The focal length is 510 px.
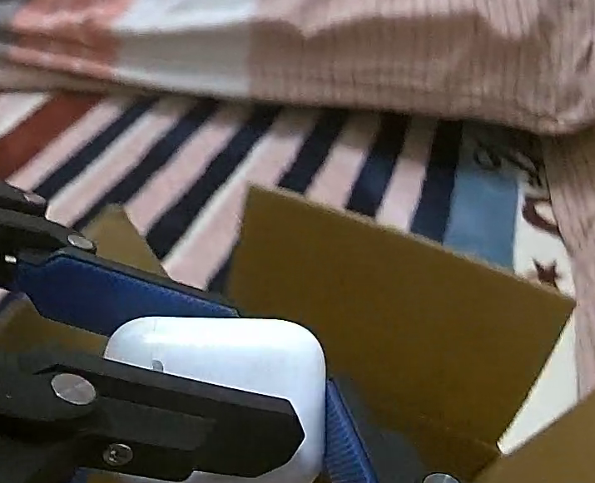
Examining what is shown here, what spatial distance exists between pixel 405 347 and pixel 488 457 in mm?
64

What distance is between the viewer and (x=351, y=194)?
1.548 feet

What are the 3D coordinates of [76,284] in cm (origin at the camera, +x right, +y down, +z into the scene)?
(-5.2, 1.0, 11.5)

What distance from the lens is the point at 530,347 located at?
175 millimetres

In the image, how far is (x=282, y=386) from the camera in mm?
107

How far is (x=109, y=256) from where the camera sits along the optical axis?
6.94 inches

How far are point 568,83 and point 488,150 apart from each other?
14.4 centimetres

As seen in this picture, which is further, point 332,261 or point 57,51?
point 57,51

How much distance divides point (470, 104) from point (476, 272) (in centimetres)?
34.1

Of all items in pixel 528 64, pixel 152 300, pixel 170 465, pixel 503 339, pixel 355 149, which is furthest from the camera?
pixel 355 149

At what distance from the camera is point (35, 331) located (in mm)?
138

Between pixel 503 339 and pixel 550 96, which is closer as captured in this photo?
pixel 503 339

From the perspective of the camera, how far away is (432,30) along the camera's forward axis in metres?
0.44

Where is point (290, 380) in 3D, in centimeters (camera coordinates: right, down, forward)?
(-0.1, 3.0, 10.7)

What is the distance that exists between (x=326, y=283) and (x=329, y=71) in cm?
34.7

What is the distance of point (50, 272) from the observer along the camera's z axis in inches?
4.37

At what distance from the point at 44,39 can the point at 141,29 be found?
13.8 cm

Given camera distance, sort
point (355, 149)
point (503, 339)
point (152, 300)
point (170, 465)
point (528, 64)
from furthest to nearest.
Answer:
point (355, 149) > point (528, 64) > point (503, 339) > point (152, 300) > point (170, 465)

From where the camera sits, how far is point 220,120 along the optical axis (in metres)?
0.55

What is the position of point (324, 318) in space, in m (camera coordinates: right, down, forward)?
(0.011, 0.030, 0.202)

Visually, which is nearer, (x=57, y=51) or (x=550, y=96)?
(x=550, y=96)

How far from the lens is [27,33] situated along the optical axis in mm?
530
